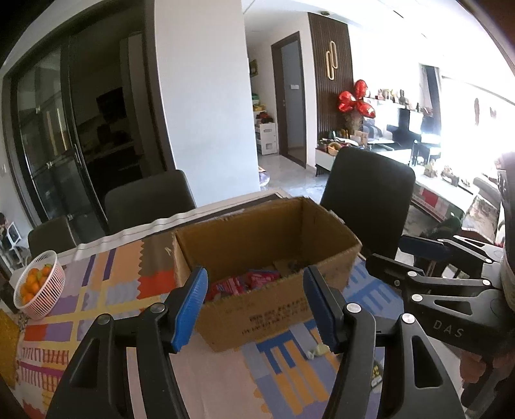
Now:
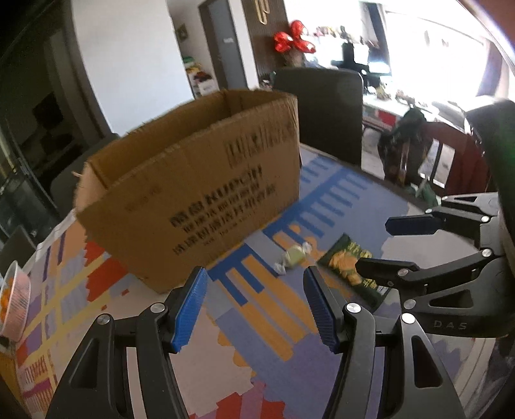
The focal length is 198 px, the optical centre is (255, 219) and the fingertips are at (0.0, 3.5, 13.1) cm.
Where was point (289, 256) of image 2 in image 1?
[319, 349]
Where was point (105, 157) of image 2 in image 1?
[191, 234]
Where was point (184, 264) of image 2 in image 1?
[244, 339]
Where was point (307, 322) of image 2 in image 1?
[317, 392]
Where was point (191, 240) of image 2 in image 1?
[256, 327]
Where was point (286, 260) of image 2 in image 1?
[316, 351]
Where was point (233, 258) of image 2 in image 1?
[278, 339]
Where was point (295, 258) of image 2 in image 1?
[323, 351]
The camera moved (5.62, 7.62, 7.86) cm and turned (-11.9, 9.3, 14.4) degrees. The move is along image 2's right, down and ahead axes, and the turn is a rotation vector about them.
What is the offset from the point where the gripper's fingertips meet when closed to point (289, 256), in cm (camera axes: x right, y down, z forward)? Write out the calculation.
Match in image 1: (319, 349)
Lens distortion: too large to triangulate
Depth by eye ≈ 21.6 cm
Right of the camera ≈ 3.8 cm
Down from the camera ≈ 4.2 cm
From the fingertips = (right, down, depth) - fingertips = (3.8, 4.2, 21.6) - (0.0, 3.5, 13.1) = (3.8, 0.7, 8.5) cm
Would closing now pinch that exact spot? no
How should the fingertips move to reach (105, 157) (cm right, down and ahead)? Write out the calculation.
Match in image 1: (191, 234)
Lens distortion: too large to triangulate
Depth by eye ≈ 20.1 cm
Right of the camera ≈ -20.2 cm
Down from the camera ≈ -8.3 cm
From the fingertips = (right, down, depth) - fingertips = (-20.2, -8.3, 20.1) - (0.0, 3.5, 13.1) = (-20.2, -11.8, 7.0) cm
Would closing now pinch that exact spot? no
